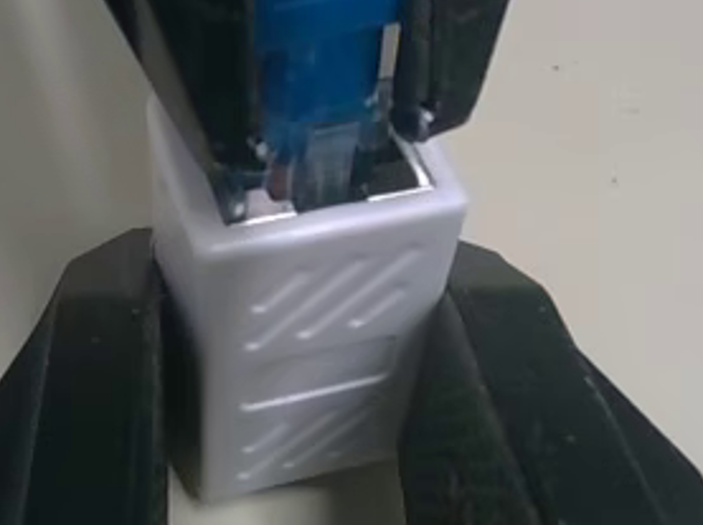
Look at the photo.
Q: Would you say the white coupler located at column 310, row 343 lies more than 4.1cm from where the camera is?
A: Yes
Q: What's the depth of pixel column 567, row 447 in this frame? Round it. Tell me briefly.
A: Pixel column 567, row 447 appears at a camera distance of 7cm.
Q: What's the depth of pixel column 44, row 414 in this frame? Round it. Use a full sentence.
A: The image puts pixel column 44, row 414 at a depth of 7cm.
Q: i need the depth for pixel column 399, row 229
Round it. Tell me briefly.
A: Pixel column 399, row 229 sits 7cm from the camera.
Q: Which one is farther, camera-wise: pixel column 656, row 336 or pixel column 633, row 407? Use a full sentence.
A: Of pixel column 656, row 336 and pixel column 633, row 407, the one with the larger depth is pixel column 656, row 336.
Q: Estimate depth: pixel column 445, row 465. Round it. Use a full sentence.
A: The z-distance from the camera to pixel column 445, row 465 is 8cm.
